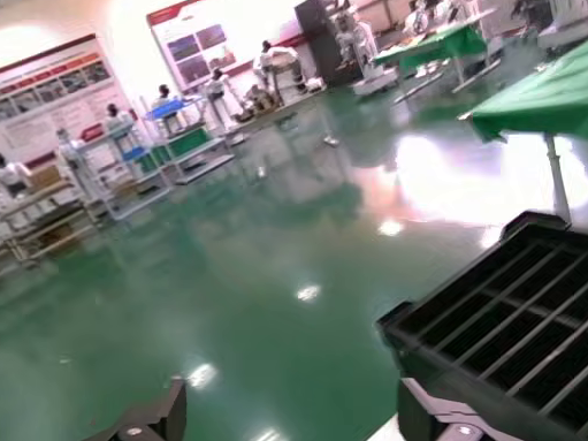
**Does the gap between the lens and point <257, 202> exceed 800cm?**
No.

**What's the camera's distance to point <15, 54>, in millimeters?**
6156mm.

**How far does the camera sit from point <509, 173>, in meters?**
2.999m.

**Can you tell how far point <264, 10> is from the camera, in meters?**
7.161m.

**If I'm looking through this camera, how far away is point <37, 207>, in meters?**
5.630m.

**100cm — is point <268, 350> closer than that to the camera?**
No.

